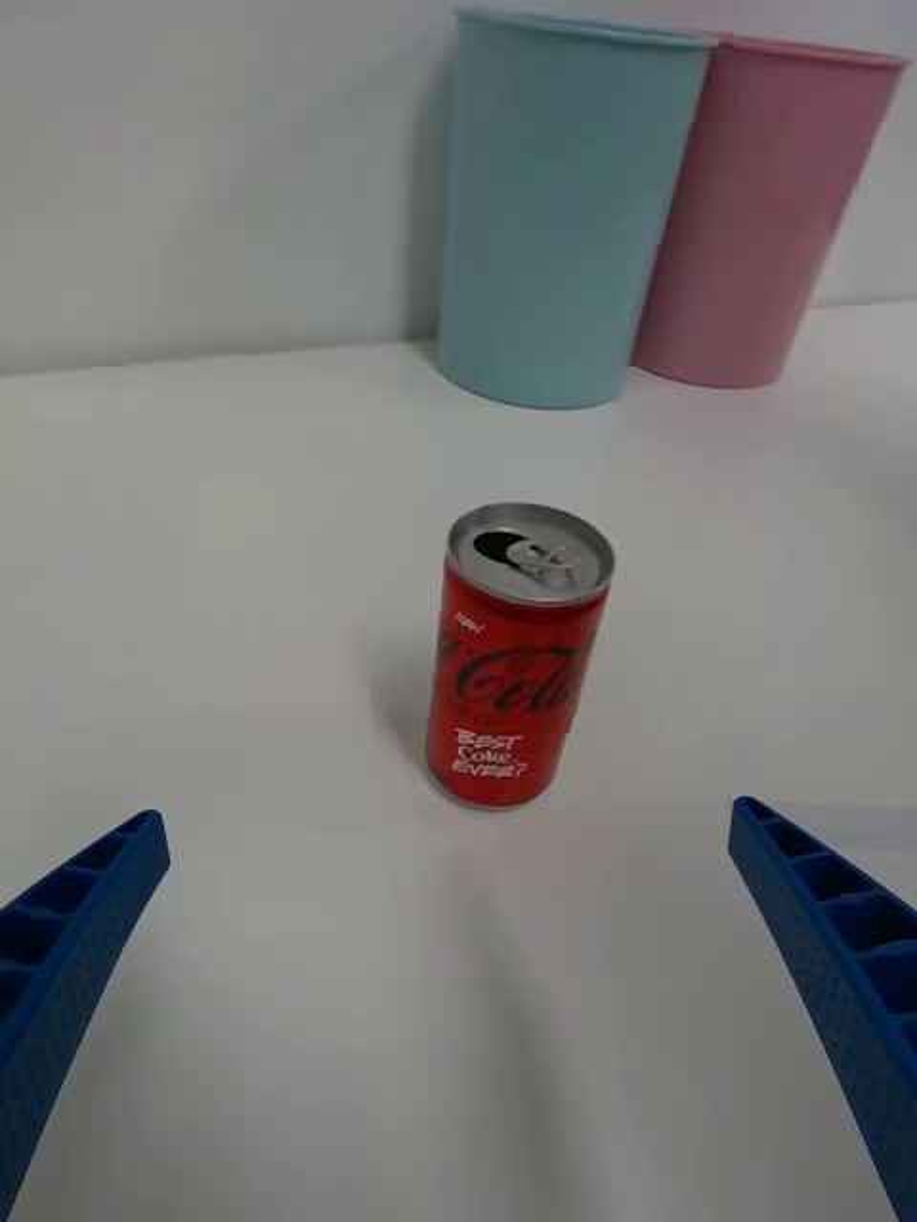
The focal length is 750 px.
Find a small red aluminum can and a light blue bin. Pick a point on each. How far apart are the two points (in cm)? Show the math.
Small red aluminum can: pixel (522, 655), depth ≈ 22.3 cm
Light blue bin: pixel (562, 201), depth ≈ 46.7 cm
Difference across the image ≈ 27.6 cm
Depth difference = 46.7 - 22.3 = 24.4 cm
Distance = √(difference across the image² + depth difference²) = √(27.6² + 24.4²) = 36.8 cm
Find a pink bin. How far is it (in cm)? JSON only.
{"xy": [774, 201], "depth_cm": 52.5}
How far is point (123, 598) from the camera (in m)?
0.35
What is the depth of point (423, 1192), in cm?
17.7
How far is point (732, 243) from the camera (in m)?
0.55
